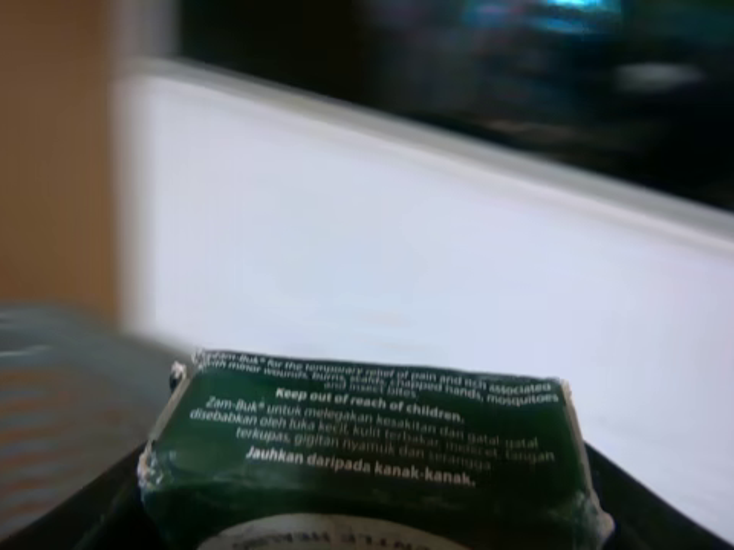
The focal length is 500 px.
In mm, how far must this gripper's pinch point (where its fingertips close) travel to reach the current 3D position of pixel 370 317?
491

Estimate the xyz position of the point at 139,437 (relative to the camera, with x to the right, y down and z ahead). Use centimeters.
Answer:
(-14.5, 10.4, 31.1)

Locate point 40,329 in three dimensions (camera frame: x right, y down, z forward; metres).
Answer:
(-0.203, 0.034, 0.301)

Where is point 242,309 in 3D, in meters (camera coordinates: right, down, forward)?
(-0.164, 0.045, 0.648)

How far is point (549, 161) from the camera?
483 millimetres

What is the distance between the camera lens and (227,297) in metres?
0.65

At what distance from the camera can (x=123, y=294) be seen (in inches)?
27.04

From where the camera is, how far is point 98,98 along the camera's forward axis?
54.7 centimetres

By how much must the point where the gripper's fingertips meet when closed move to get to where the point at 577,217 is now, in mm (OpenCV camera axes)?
(200, -88, 375)

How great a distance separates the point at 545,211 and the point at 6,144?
1.722 ft

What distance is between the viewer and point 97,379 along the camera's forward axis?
0.31 metres

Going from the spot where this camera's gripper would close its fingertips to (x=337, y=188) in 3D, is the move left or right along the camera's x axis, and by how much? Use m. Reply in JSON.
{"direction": "left", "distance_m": 0.030}

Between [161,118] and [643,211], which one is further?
[161,118]

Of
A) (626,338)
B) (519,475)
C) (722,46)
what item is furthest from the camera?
(626,338)

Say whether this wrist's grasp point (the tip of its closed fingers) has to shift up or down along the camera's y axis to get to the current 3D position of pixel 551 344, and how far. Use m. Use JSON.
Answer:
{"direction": "down", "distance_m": 0.038}

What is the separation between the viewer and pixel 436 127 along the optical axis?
50.6cm

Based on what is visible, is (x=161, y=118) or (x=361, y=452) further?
(x=161, y=118)

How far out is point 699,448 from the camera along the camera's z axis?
506mm

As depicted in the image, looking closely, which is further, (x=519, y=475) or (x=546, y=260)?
(x=546, y=260)

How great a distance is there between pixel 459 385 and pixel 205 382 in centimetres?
3.7

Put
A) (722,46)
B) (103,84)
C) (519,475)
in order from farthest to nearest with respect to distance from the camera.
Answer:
(103,84) > (722,46) > (519,475)

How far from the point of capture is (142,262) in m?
0.68

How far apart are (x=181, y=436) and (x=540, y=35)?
1.633 feet

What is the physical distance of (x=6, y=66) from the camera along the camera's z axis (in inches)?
17.65

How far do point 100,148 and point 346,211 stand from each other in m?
0.30

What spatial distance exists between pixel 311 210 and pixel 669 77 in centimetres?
36.5

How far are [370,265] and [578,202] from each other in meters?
0.22
